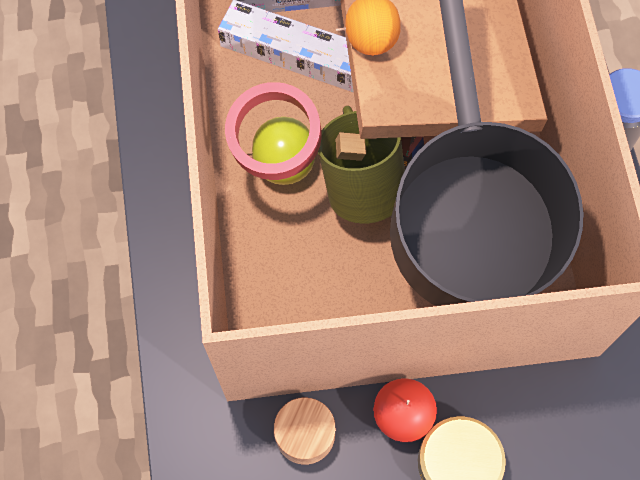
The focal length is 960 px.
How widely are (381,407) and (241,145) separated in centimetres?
35.7

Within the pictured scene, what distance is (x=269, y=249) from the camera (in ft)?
3.51

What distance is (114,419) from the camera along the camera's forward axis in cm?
169.3

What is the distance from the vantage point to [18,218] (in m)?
1.84

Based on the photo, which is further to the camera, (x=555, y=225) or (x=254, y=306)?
(x=254, y=306)

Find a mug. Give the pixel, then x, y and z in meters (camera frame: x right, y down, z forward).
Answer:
(361, 185), at (0.042, -0.055, 0.974)

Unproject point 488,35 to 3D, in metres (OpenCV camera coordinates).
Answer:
(0.179, -0.218, 1.020)

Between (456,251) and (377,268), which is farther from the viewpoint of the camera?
(377,268)

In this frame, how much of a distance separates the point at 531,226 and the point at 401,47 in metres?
0.23

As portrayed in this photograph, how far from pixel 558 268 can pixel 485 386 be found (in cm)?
19.4

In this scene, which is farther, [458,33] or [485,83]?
[485,83]

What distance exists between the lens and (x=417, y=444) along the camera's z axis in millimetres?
991

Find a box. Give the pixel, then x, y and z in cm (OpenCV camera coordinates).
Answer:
(286, 44), at (-3.9, -23.0, 112.8)

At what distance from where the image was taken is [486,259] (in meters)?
0.95

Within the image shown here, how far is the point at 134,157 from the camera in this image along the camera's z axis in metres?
1.12

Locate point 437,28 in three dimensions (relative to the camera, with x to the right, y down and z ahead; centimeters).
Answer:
(12.5, -22.5, 101.9)

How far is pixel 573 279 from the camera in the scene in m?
1.06

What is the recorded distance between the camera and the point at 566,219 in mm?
907

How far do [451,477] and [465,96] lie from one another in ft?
1.22
